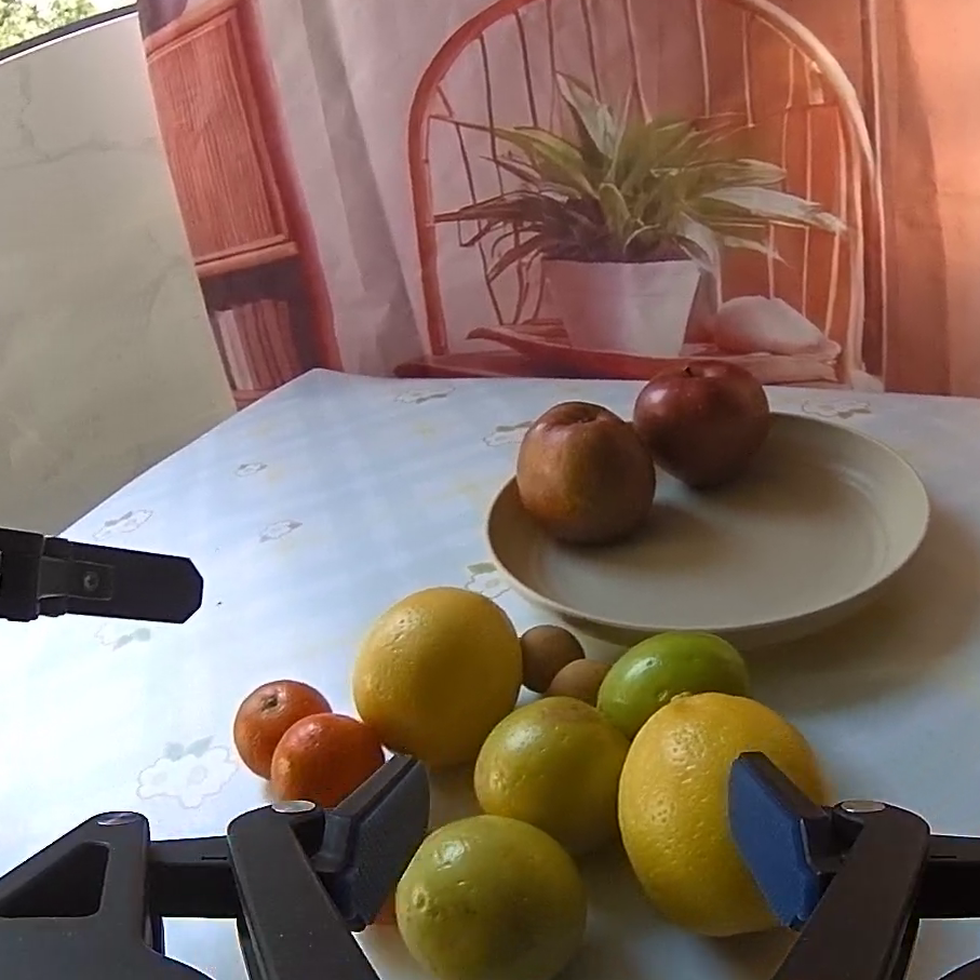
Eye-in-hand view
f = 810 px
Let me know the depth of the red apple at (x=700, y=416). No need to be exact. Answer in a sentence.
I'd estimate 37 cm.

Confirm or deny: the brownish apple at (x=587, y=474) is wider than 3 cm.
yes

Would you say the brownish apple at (x=587, y=474) or the green fruit at (x=658, y=670) is farther from the camera? Tell me briefly.
the brownish apple

